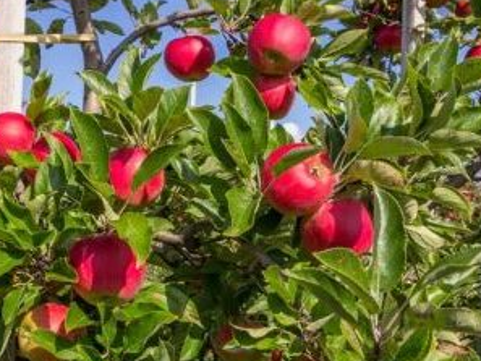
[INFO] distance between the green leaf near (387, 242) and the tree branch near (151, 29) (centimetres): 62.2
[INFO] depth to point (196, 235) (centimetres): 106.8
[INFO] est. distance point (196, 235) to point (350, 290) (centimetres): 31.6
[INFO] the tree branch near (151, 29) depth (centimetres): 130.8
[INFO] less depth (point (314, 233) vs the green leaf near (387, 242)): green leaf near (387, 242)
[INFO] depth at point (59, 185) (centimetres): 101.3
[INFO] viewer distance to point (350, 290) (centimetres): 77.3
